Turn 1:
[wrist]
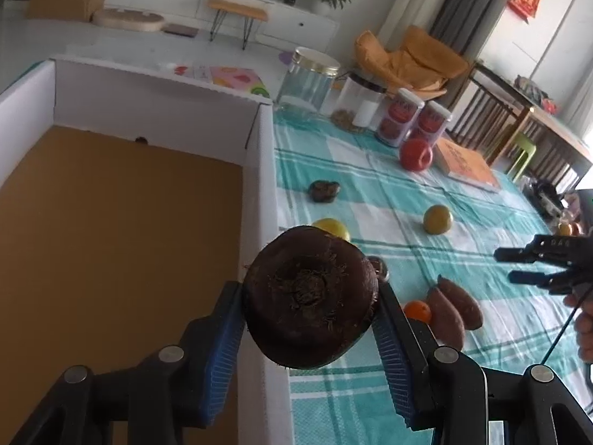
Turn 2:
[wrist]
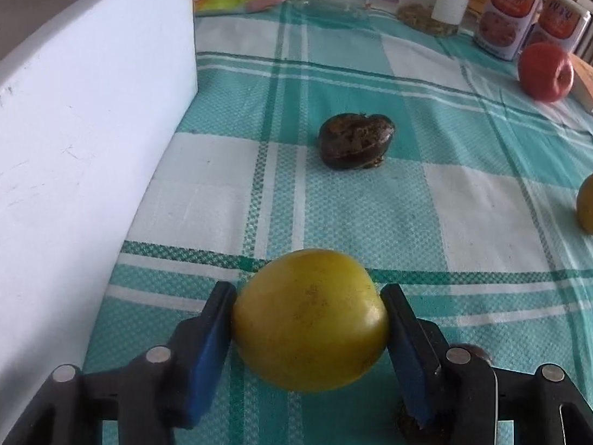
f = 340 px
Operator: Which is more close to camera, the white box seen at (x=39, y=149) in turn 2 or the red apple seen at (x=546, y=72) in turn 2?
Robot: Looks like the white box.
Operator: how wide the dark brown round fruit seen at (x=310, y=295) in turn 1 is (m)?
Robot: I'd put it at 0.049 m.
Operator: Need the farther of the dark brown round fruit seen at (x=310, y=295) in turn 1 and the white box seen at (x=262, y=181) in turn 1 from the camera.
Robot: Probably the white box.
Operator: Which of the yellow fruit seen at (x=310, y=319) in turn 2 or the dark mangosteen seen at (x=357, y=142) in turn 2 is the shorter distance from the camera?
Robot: The yellow fruit is the nearer one.
